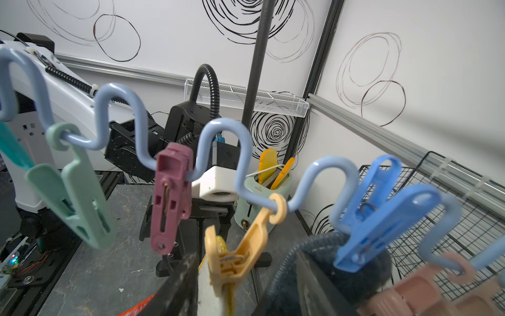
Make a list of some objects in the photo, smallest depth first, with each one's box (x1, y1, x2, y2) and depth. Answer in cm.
- yellow kitchen utensil: [270, 157, 296, 190]; 57.8 cm
- yellow kitchen utensil: [258, 148, 278, 184]; 61.7 cm
- white wire shelf: [185, 79, 309, 117]; 62.0 cm

